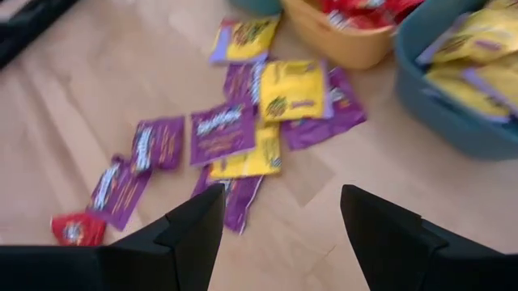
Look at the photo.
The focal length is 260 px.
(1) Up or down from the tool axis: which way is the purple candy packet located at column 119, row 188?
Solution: Down.
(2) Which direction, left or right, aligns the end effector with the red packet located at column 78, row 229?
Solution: Left.
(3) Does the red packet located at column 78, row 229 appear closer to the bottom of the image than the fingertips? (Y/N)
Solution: Y.
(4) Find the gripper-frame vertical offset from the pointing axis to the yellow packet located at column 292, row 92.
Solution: 1.0 cm up.
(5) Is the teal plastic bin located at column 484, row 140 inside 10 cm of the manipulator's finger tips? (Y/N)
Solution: N.
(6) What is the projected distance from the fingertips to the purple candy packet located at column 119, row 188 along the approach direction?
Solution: Approximately 18.7 cm.
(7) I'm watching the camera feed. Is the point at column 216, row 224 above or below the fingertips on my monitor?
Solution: Below.
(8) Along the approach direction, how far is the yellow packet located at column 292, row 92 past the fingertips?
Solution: Approximately 19.4 cm.
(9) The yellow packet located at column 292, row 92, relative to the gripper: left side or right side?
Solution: Right.
